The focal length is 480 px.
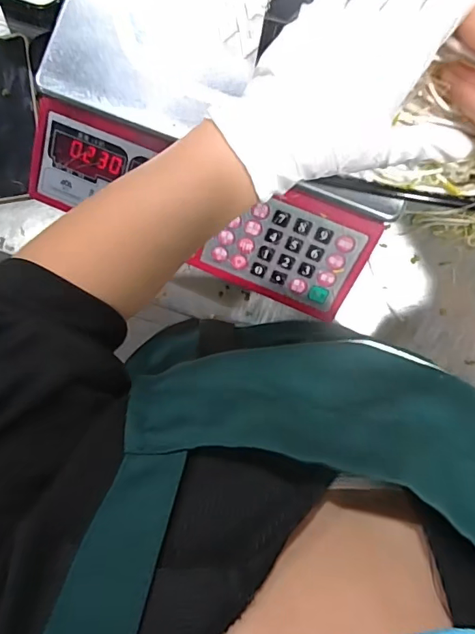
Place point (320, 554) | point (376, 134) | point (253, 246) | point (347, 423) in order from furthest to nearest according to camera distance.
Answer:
point (253, 246), point (376, 134), point (347, 423), point (320, 554)

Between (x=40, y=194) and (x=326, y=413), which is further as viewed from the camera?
(x=40, y=194)

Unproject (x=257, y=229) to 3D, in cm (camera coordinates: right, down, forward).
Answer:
(1.6, -7.3, 39.8)

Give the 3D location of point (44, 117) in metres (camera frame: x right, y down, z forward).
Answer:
(-0.163, -0.169, 0.376)

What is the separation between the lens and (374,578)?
20.2 cm

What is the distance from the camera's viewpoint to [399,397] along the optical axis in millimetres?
250

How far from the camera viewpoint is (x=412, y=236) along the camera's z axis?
0.462 m

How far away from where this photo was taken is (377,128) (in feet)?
0.825

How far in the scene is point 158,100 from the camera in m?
0.341

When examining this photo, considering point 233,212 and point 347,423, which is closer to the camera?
point 347,423

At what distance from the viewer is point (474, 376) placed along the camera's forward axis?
47.2cm

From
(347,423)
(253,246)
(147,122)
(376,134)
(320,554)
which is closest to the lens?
(320,554)

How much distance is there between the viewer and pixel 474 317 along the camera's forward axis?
1.539 ft

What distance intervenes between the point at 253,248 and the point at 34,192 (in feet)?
0.685

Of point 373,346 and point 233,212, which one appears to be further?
point 373,346

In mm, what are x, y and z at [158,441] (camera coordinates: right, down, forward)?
(-38, 57, 230)

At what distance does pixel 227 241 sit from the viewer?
0.409 meters

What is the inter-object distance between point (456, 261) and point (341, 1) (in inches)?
11.06

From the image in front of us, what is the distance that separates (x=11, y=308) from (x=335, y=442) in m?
0.176

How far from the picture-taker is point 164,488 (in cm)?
20.9

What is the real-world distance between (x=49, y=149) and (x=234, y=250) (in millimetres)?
185

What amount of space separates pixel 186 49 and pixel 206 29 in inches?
0.83

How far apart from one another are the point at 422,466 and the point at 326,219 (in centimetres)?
21.4
